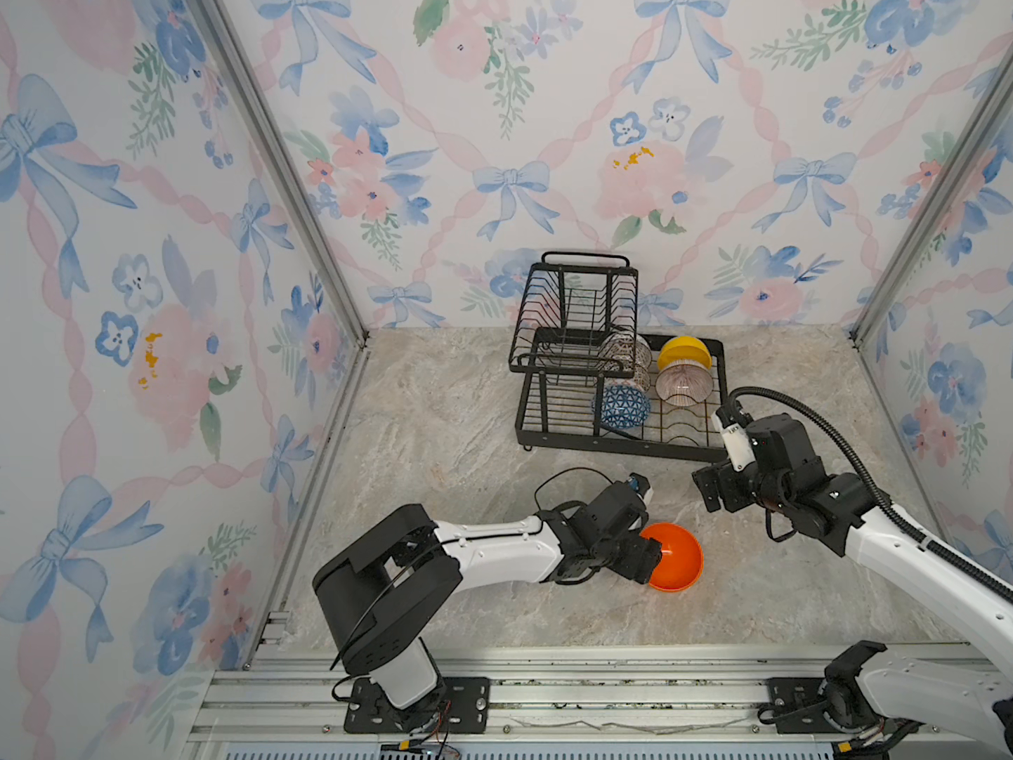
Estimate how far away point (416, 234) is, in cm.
106.2
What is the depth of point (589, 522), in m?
0.690
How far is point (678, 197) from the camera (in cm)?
101.0
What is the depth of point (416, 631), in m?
0.473
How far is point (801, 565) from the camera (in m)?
0.890
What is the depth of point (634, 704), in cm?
76.4
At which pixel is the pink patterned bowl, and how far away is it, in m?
(684, 383), 1.098 m
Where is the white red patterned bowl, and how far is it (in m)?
(631, 357), 0.846 m
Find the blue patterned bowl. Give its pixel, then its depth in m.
(625, 407), 1.057 m
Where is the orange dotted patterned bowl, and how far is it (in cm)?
(634, 371), 84.3 cm
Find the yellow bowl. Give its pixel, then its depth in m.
(681, 348), 1.073 m
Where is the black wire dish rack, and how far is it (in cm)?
(590, 381), 88.8 cm
